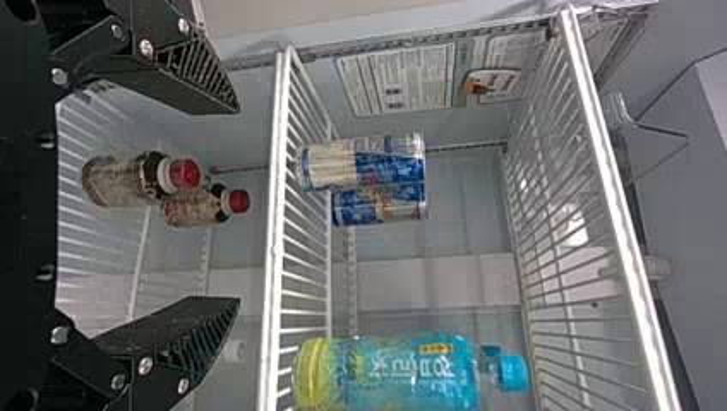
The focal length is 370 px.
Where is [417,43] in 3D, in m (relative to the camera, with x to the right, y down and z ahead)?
(0.054, -0.181, 0.420)

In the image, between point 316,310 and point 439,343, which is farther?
point 316,310

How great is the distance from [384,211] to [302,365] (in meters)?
0.231

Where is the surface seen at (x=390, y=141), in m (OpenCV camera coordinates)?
(0.021, -0.063, 0.377)

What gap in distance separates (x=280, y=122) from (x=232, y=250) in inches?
16.33

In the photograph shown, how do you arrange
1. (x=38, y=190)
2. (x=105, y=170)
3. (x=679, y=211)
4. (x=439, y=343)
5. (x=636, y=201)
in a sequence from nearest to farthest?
(x=38, y=190) → (x=439, y=343) → (x=105, y=170) → (x=679, y=211) → (x=636, y=201)

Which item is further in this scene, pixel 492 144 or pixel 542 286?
pixel 492 144

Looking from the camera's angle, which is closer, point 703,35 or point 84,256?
point 703,35

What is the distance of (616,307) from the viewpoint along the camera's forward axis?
0.532 metres

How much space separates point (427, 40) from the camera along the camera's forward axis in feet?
1.359

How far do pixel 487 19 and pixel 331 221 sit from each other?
1.017 feet

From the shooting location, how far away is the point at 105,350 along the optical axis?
0.108 metres

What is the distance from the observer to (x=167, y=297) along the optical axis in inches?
23.78

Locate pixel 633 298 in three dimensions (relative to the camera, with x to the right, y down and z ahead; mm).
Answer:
(188, 68, 263)

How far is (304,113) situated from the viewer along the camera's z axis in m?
0.479

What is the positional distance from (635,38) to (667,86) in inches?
5.82

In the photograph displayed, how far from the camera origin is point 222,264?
69.6 centimetres

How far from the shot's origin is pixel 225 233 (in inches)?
28.05

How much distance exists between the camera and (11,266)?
7.4 cm

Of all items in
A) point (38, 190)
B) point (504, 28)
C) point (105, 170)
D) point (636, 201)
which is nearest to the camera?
point (38, 190)

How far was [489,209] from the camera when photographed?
2.153ft

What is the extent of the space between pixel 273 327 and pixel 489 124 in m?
0.455

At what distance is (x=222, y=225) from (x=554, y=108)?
23.53 inches
